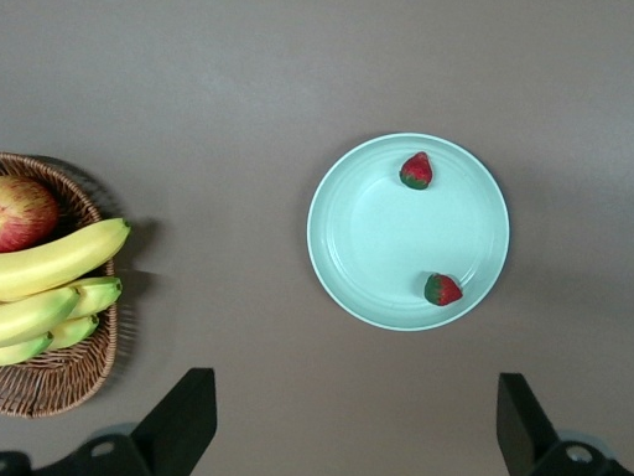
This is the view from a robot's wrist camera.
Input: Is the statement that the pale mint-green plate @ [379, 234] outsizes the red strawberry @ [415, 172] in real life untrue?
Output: no
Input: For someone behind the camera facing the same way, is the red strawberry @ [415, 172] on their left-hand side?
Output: no
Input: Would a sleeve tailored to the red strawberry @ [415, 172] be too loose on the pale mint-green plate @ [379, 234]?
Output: no
